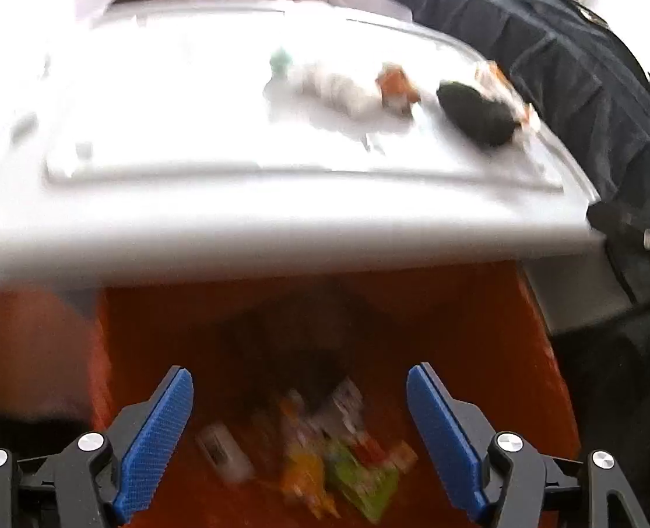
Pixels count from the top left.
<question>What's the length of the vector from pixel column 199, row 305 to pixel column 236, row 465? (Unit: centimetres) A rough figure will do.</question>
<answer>~25 centimetres</answer>
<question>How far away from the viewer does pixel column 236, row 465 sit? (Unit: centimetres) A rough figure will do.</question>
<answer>~39 centimetres</answer>
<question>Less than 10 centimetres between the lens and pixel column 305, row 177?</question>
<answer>no</answer>
